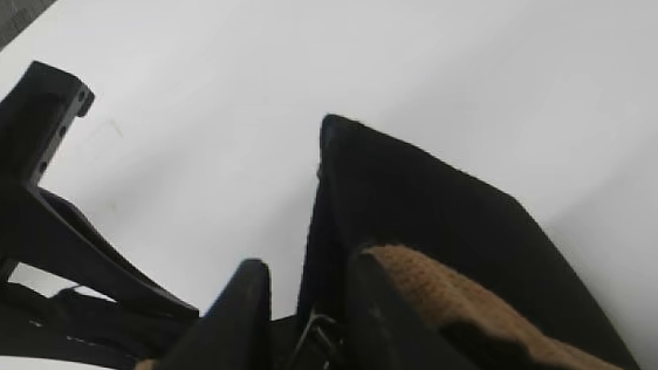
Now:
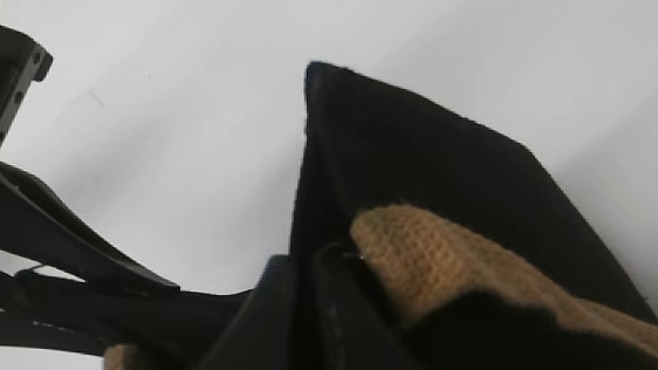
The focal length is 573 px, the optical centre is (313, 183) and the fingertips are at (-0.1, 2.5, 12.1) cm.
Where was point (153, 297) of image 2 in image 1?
[177, 319]
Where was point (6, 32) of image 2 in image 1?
[56, 72]
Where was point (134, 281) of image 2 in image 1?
[160, 303]
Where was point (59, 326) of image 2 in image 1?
[89, 341]
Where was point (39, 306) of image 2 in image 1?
[77, 323]
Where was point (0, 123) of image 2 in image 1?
[45, 154]
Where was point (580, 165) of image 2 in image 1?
[570, 217]
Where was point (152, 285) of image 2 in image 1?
[177, 307]
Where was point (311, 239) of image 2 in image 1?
[319, 271]
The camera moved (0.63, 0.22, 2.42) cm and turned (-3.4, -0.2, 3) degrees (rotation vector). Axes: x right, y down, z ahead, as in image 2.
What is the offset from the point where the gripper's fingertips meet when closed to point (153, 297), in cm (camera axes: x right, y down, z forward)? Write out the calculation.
In image 1: (177, 319)
Lens distortion: small
Corrected for the turn = (177, 319) rotated by (3.4, 0.2, -3) degrees = (187, 290)
Disparity in x = 187 − 153 = 34 px
Pixels from centre = 187 − 313 = -126 px
Depth = (focal length × move right − pixels from centre × move ahead) / disparity = (573 × 0.63 − (-126) × 2.42) / 34 = (360.99 − (-304.92)) / 34 = 665.91 / 34 = 19.6 cm
Right of the camera = (x − centre x) × depth / focal length = (153 − 313) × 19.6 / 573 = -5.5 cm
Down from the camera = (y − centre y) × depth / focal length = (297 − 183) × 19.6 / 573 = 3.9 cm
From the fingertips = (right, down, depth) − fingertips = (-5.5, 3.9, 19.6) − (-0.1, 2.5, 12.1) = (-5.4, 1.4, 7.5) cm
Between the fingers? no
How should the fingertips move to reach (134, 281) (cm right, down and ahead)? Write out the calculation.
In image 1: (160, 303)
Lens distortion: small
Corrected for the turn = (160, 303) rotated by (3.4, 0.2, -3) degrees = (169, 275)
Disparity in x = 169 − 134 = 35 px
Pixels from centre = 169 − 313 = -144 px
Depth = (focal length × move right − pixels from centre × move ahead) / disparity = (573 × 0.63 − (-144) × 2.42) / 35 = (360.99 − (-348.48)) / 35 = 709.47 / 35 = 20.3 cm
Right of the camera = (x − centre x) × depth / focal length = (134 − 313) × 20.3 / 573 = -6.3 cm
Down from the camera = (y − centre y) × depth / focal length = (281 − 183) × 20.3 / 573 = 3.5 cm
From the fingertips = (right, down, depth) − fingertips = (-6.3, 3.5, 20.3) − (-0.1, 2.5, 12.1) = (-6.2, 1.0, 8.2) cm
Between the fingers? no
